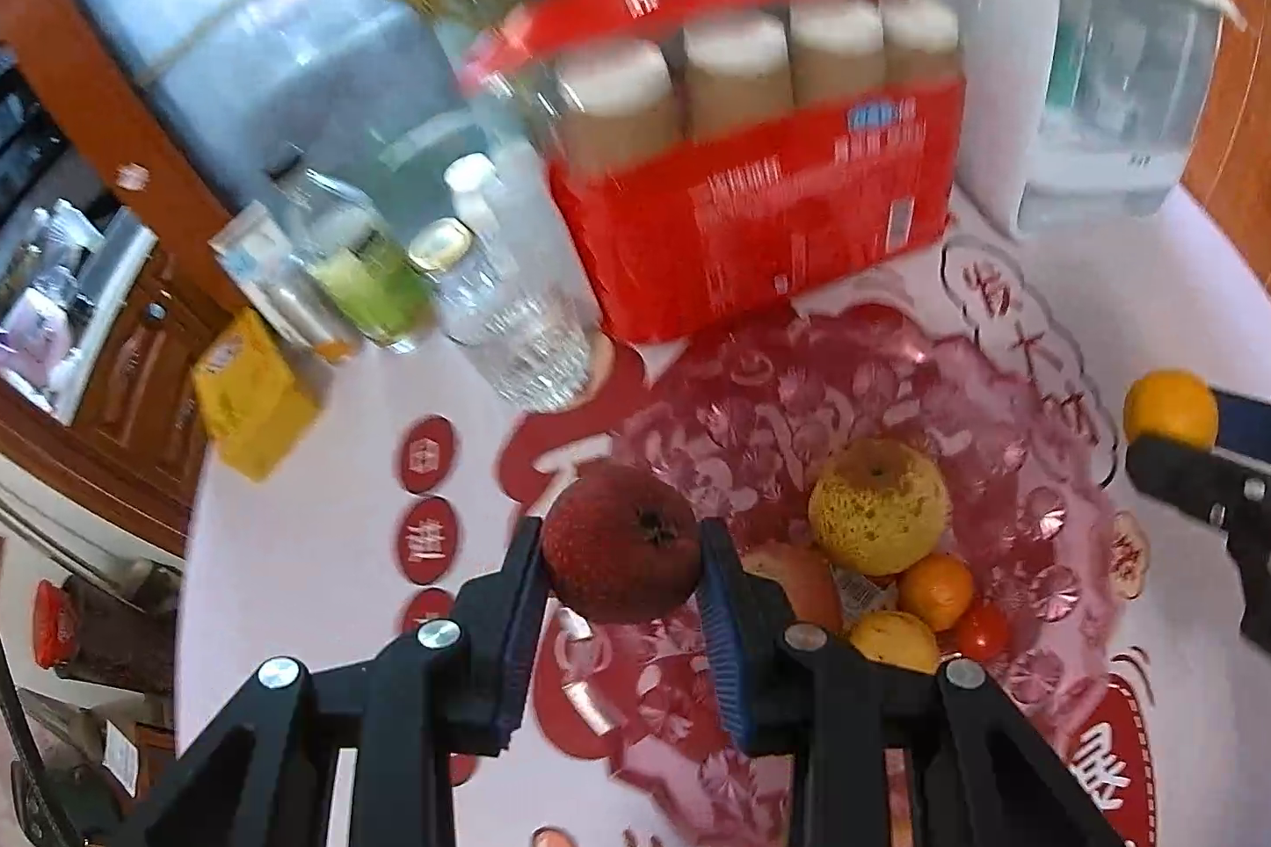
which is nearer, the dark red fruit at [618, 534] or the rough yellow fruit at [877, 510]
It's the dark red fruit.
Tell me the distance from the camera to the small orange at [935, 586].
Looks like 0.217 metres.
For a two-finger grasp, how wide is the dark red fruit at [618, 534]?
About 0.031 metres across.
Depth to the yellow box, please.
Roughly 0.402 metres.
